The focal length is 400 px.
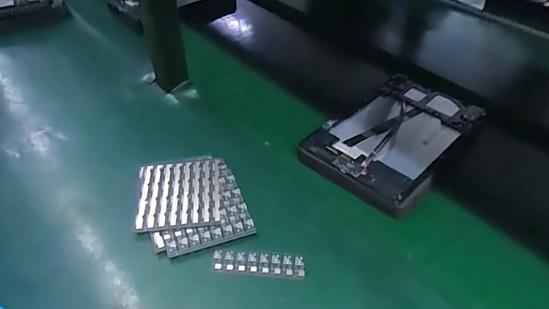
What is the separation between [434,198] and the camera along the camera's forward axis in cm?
47.3

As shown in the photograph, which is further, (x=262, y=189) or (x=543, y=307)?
(x=262, y=189)

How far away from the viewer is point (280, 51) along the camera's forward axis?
993mm

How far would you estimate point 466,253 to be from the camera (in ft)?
1.412

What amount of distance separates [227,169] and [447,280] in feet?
0.910

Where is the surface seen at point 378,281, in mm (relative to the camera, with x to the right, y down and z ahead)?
(102, 125, 396)

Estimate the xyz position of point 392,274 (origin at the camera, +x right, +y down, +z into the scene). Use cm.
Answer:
(11.8, 12.1, 40.2)

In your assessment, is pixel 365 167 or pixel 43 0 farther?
pixel 43 0

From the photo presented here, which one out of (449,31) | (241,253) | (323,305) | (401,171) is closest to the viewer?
(323,305)

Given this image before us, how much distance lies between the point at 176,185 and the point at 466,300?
0.337 metres

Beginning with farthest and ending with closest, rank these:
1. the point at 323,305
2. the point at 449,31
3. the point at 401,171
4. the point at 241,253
1. the point at 449,31
2. the point at 401,171
3. the point at 241,253
4. the point at 323,305

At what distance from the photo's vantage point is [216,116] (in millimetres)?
631

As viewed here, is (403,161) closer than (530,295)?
No

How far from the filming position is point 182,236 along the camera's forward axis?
43.2cm

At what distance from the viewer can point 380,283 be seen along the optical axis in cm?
39.4

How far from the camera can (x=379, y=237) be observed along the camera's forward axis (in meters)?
0.434

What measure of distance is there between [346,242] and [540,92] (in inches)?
26.08

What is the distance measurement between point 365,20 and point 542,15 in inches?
14.75

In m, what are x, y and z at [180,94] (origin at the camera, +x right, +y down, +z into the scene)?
(-0.147, -0.095, 0.634)

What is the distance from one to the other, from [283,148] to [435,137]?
0.203 metres

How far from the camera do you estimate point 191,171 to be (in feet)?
1.656

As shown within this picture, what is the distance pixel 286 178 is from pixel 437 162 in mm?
190

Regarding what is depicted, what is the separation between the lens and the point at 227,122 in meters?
0.625
